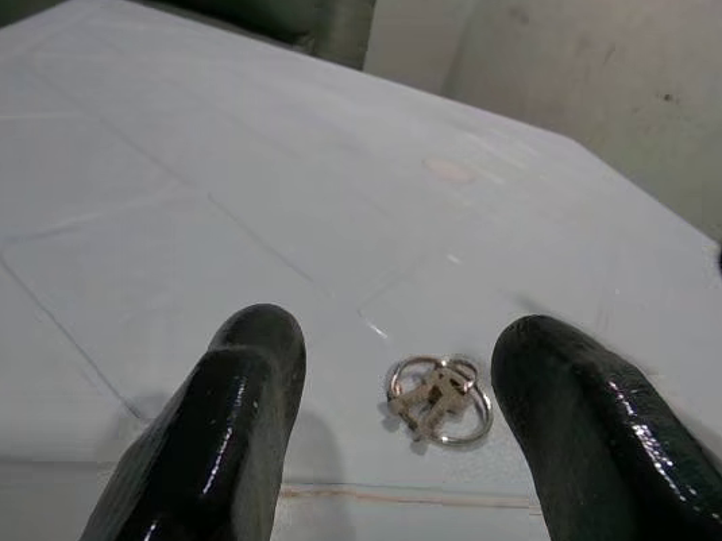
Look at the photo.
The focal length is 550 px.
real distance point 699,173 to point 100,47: 0.909 meters
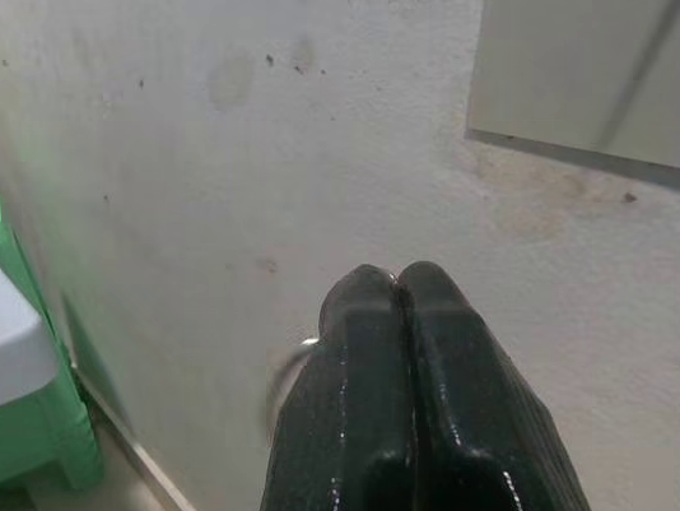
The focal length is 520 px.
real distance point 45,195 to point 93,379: 0.381 meters
